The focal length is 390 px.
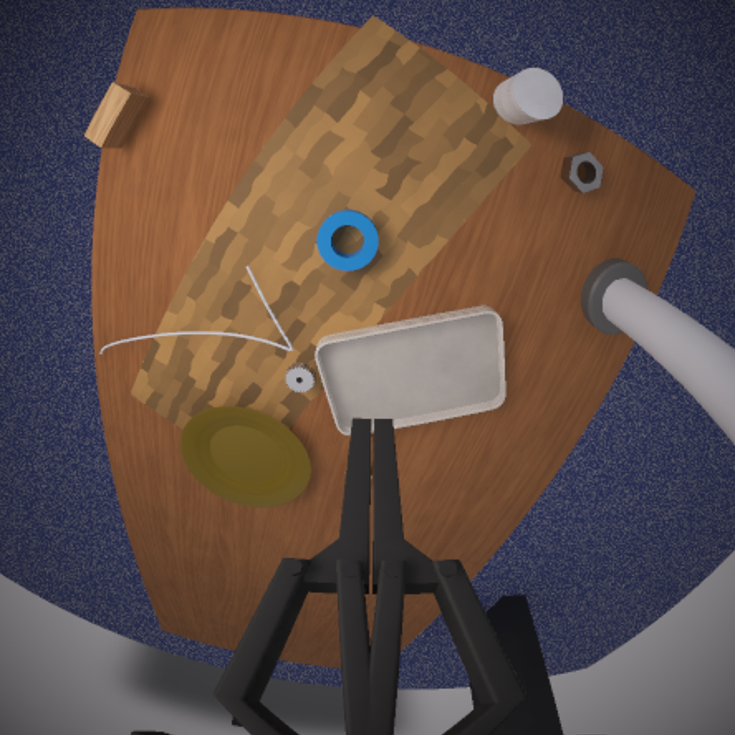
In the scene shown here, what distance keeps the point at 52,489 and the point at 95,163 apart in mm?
1895

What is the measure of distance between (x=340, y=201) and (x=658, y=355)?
1.098ft

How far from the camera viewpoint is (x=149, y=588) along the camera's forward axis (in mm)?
731

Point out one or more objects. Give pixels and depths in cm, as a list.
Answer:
- block (116, 116): 26.1 cm
- cylinder (528, 96): 25.0 cm
- tray (414, 368): 43.5 cm
- gear (300, 378): 44.3 cm
- plate (245, 456): 49.8 cm
- nut (590, 171): 32.0 cm

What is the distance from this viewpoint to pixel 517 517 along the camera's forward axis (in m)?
0.578

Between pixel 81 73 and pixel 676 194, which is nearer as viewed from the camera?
pixel 676 194

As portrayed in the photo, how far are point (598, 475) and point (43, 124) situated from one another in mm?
2800

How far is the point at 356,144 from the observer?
0.323 meters

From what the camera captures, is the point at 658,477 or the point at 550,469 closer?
the point at 550,469

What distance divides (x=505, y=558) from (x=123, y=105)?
2364 millimetres

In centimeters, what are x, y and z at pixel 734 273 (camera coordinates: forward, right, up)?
(111.2, 160.0, 39.1)

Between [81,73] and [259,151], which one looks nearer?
[259,151]

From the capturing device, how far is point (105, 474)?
161.0 centimetres

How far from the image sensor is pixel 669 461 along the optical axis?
161.7 cm

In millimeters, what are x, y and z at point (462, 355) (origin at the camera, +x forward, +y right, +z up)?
(427, 107, 14)

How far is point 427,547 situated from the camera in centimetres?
60.8

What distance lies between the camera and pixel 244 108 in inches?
11.86

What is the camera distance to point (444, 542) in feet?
1.977
